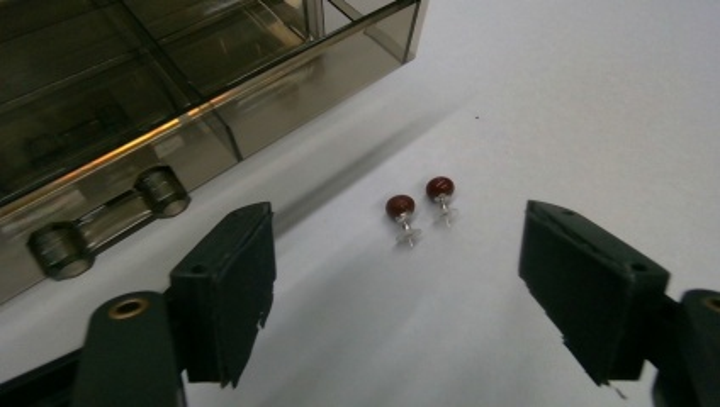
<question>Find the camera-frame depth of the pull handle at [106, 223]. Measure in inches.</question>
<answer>3.5 in</answer>
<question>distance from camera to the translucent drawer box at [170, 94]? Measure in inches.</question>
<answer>6.1 in</answer>
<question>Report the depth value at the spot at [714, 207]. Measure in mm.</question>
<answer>156 mm</answer>
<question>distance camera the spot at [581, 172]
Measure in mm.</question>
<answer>162 mm</answer>
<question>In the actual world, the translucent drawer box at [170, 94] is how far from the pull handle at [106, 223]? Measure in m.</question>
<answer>0.085 m</answer>
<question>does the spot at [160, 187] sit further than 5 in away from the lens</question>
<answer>no</answer>
